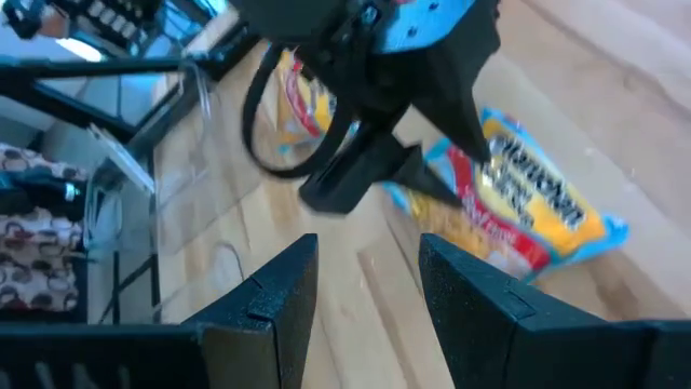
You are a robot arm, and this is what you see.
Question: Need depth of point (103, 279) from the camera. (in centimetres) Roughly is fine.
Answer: Approx. 271 centimeters

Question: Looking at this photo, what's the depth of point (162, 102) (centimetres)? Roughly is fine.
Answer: Approx. 69 centimeters

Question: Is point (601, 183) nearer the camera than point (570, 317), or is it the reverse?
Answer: Point (570, 317)

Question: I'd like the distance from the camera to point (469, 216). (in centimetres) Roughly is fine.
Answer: Approx. 27 centimeters

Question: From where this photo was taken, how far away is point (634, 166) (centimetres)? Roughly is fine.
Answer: Approx. 25 centimeters

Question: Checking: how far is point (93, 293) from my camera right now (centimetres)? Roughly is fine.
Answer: Approx. 273 centimeters

